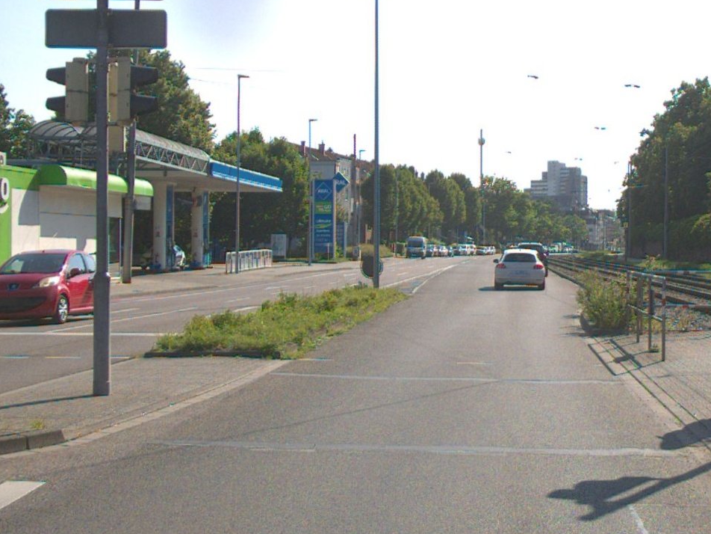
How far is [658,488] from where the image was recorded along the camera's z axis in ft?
25.0

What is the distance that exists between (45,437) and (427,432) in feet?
9.79

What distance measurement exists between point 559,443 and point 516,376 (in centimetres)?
492

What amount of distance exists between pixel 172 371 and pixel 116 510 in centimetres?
678

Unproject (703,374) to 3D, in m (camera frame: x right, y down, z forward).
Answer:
(4.01, 1.18, 13.68)

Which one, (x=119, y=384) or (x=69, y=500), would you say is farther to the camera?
(x=119, y=384)

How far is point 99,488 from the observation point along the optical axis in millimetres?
7684

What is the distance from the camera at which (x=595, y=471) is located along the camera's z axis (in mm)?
8127

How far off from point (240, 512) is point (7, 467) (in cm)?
215

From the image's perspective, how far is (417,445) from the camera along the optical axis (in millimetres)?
9240

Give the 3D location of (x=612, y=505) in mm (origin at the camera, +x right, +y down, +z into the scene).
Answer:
(1507, 1341, 7029)

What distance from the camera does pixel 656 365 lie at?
14897mm

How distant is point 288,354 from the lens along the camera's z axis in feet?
53.1

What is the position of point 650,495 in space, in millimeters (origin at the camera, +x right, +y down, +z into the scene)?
(1816, 1342, 7331)

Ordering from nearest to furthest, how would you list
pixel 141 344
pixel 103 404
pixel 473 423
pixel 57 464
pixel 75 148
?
pixel 57 464 → pixel 473 423 → pixel 103 404 → pixel 141 344 → pixel 75 148

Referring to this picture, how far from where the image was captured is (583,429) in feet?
32.9

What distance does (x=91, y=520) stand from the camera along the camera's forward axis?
671 centimetres

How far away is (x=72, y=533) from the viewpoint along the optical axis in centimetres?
648

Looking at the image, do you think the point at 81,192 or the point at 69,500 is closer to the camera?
the point at 69,500

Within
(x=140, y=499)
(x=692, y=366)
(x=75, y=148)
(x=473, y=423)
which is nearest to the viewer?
(x=140, y=499)

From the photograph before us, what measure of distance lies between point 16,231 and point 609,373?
29.1m

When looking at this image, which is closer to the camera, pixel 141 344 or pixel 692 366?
pixel 692 366

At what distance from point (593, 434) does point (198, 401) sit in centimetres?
390
